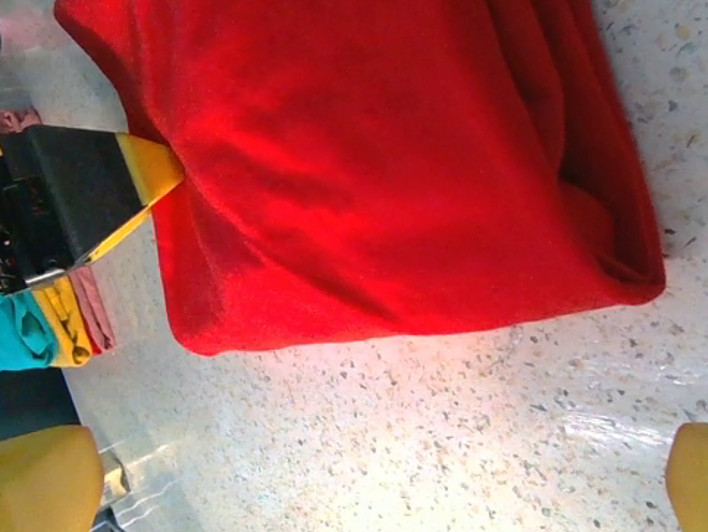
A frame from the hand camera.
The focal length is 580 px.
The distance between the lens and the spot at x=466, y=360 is 0.191 metres.
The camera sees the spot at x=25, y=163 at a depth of 0.239 metres.
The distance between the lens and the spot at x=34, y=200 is 0.242 metres.
